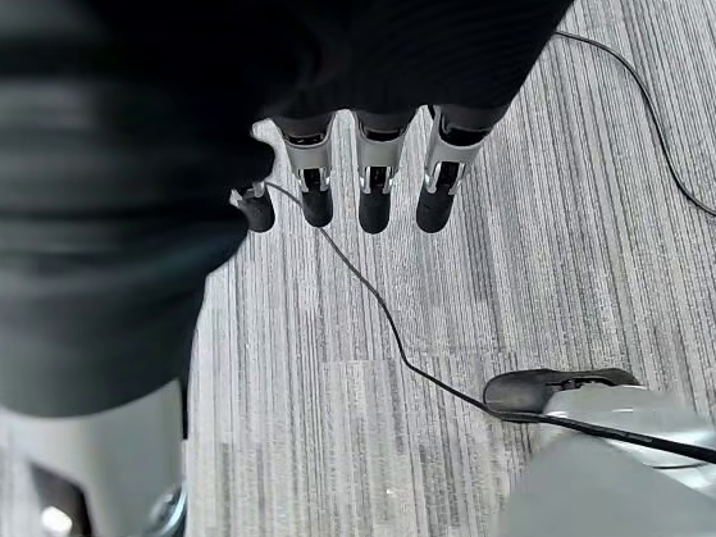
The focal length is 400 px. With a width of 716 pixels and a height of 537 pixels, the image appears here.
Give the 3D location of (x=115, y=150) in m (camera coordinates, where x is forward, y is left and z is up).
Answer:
(0.049, 0.029, 0.014)

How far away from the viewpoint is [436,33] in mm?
71

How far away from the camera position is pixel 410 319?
0.632 meters

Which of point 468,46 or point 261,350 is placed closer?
point 468,46

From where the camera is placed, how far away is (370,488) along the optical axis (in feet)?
2.005

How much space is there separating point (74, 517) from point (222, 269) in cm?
72.7

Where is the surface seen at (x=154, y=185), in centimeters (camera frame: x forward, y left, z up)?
(5.3, 2.7, 1.1)

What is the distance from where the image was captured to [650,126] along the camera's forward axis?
598mm

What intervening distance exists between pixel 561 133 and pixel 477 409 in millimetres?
427

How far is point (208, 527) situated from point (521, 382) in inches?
23.45

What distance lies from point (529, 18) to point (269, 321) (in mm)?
676

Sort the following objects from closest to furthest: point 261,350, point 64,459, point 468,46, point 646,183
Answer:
point 64,459 < point 468,46 < point 646,183 < point 261,350

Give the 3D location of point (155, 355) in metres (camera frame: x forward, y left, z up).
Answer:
(0.059, 0.030, -0.013)

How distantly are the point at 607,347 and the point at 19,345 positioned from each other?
2.147 ft

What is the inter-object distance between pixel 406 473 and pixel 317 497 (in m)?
0.157

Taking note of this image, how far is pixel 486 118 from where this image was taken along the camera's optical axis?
10.4cm

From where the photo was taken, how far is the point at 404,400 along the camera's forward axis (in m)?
0.615

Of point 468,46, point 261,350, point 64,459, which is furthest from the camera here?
point 261,350

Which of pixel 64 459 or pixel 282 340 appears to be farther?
pixel 282 340

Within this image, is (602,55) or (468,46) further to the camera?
(602,55)

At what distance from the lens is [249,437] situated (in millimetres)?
690

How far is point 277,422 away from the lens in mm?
675

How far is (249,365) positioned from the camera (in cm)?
70.8
